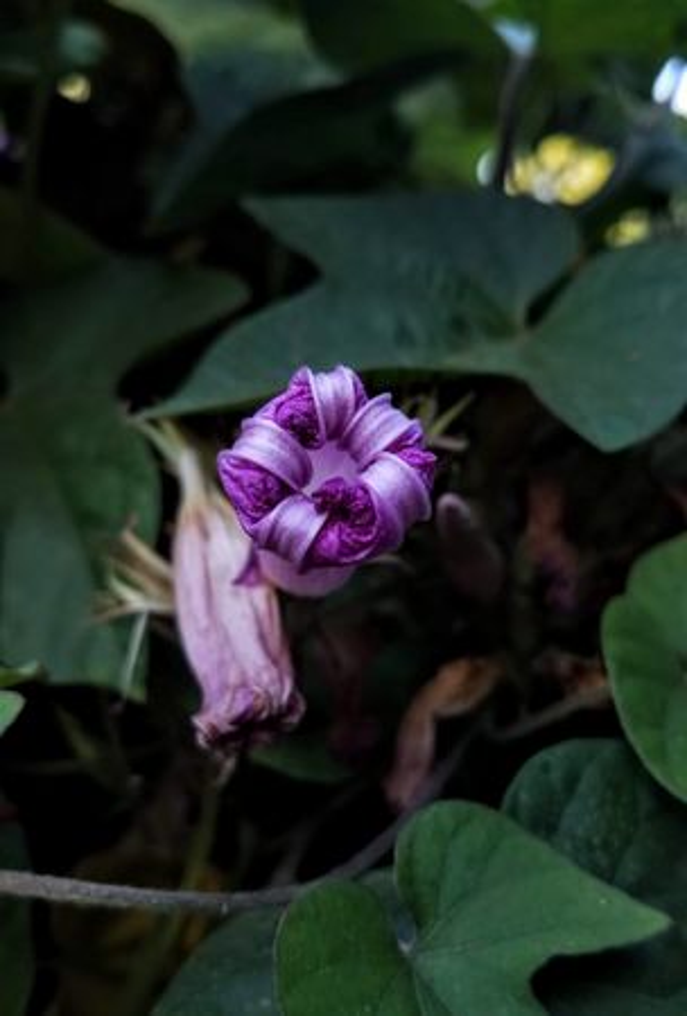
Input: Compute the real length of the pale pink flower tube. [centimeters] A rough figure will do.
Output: about 4 cm
